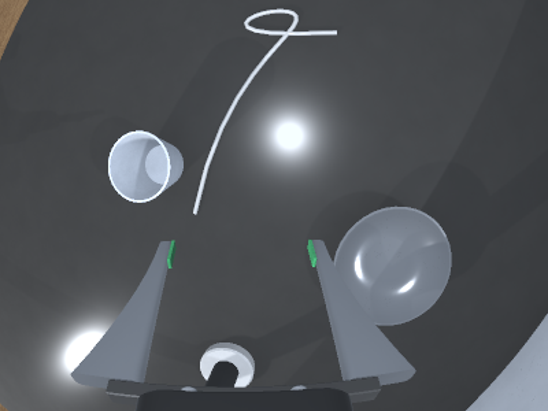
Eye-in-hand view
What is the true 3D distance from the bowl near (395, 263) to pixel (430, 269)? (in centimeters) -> About 5.4cm
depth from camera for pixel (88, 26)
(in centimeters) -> About 45.9cm
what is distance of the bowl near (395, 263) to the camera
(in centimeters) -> About 46.5cm
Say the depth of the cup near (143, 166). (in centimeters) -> About 47.5cm
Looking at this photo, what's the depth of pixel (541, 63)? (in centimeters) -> About 39.7cm
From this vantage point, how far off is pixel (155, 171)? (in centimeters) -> About 48.0cm
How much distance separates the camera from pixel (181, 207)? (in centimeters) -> About 48.8cm
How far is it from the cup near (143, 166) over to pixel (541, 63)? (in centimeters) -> About 66.0cm
